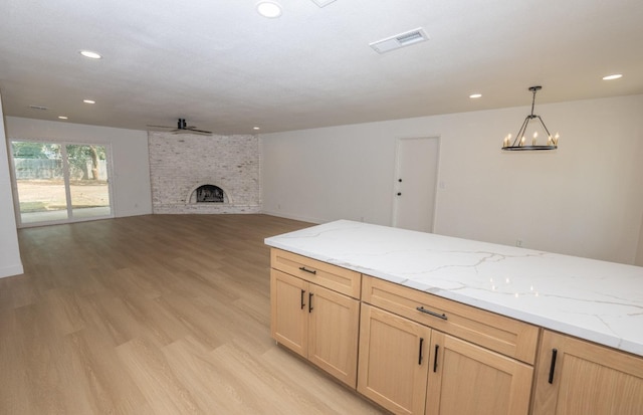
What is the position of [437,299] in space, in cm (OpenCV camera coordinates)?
(56, 44, 128)

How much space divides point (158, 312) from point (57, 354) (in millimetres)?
744

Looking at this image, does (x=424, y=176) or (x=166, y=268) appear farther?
(x=424, y=176)

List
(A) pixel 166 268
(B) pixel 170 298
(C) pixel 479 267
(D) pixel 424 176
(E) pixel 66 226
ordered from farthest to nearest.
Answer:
(E) pixel 66 226
(D) pixel 424 176
(A) pixel 166 268
(B) pixel 170 298
(C) pixel 479 267

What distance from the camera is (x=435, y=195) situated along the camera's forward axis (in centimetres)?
507

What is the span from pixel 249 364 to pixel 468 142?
183 inches

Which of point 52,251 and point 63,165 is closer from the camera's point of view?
point 52,251

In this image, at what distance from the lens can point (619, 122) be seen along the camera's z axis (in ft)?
11.5

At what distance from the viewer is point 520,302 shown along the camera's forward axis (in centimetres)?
111

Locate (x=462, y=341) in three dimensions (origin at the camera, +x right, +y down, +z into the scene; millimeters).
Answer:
(651, 616, 1230)

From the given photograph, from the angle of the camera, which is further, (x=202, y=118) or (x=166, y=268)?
(x=202, y=118)

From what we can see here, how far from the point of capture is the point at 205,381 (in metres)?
1.83

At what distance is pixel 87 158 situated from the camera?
6.81 meters

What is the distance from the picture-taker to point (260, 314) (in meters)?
2.68

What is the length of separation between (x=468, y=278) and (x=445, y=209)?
395cm

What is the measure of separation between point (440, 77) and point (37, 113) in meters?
7.24

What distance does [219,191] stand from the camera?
28.7 ft

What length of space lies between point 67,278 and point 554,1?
5.38 meters

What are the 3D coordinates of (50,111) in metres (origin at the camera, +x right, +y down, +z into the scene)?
(-5.07, -1.81, 5.00)

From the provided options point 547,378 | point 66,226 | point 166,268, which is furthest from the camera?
point 66,226

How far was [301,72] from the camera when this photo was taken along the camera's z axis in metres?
2.80

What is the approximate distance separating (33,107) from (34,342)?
15.2 feet

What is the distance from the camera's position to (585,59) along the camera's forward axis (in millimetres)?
2346
